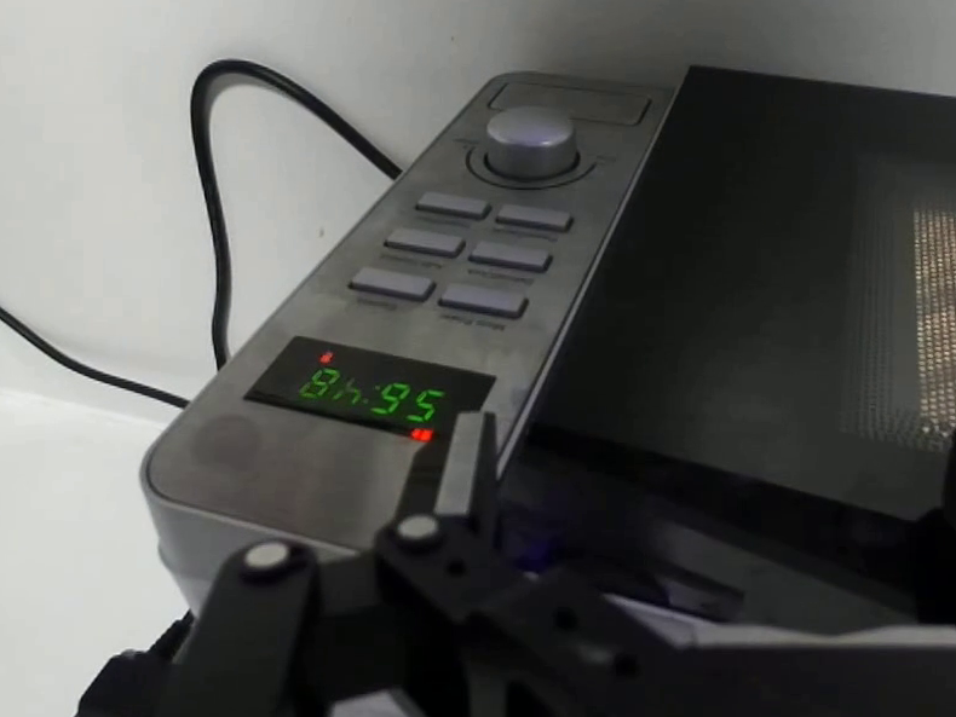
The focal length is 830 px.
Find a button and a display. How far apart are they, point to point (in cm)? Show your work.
Button: pixel (495, 301), depth ≈ 22.2 cm
Display: pixel (403, 395), depth ≈ 19.7 cm
Offset across the image ≈ 3.1 cm
Depth offset = 22.2 − 19.7 = 2.5 cm
Straight-line distance = √(offset across the image² + depth offset²) = √(3.1² + 2.5²) = 4.0 cm
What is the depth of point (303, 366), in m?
0.204
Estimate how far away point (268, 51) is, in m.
0.397
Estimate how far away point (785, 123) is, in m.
0.298
